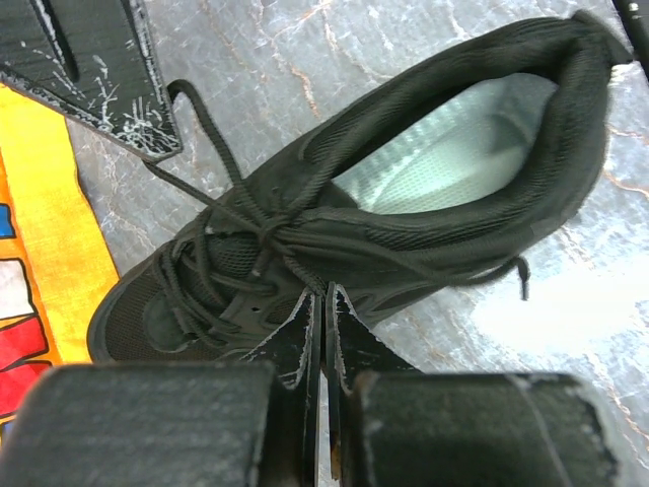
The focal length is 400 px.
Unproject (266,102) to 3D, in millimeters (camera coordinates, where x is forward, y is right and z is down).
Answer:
(251, -41, -90)

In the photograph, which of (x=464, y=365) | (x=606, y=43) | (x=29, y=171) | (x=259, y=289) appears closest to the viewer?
(x=606, y=43)

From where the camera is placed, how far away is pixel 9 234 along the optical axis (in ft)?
0.85

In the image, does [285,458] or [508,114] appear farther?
[508,114]

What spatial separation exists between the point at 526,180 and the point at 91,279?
272mm

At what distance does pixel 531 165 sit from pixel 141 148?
0.409 ft

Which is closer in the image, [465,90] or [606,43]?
[606,43]

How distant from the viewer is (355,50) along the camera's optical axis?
0.778 feet

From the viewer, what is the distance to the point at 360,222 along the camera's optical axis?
133 mm

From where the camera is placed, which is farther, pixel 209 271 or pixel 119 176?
pixel 119 176

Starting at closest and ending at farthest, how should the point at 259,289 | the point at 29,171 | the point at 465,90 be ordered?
the point at 259,289, the point at 465,90, the point at 29,171

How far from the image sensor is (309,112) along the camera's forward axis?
0.800 feet

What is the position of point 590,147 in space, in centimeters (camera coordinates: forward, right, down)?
(12.1, 8.0, -3.0)

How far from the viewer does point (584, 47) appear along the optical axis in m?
0.11

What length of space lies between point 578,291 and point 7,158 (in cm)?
37.2

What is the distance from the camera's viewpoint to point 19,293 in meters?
0.25

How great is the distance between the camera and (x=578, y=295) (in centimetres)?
21.0

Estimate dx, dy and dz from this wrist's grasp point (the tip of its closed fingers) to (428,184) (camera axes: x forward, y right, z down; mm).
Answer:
(32, 46, -46)

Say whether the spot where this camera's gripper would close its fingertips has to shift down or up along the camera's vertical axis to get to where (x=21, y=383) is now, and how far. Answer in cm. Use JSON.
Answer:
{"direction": "down", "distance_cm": 5.6}

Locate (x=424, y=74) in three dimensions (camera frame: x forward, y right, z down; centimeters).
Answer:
(14.0, 3.3, -6.0)

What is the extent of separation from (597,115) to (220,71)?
0.22 meters

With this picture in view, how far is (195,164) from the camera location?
26.3cm

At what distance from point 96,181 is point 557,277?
30.4 cm

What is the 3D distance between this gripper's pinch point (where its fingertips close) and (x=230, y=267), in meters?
0.04

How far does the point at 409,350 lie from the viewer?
0.758 ft

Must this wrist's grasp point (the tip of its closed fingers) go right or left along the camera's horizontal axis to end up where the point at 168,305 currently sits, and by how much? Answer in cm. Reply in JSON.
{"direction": "left", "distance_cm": 7.3}

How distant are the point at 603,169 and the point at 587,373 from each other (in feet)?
0.35
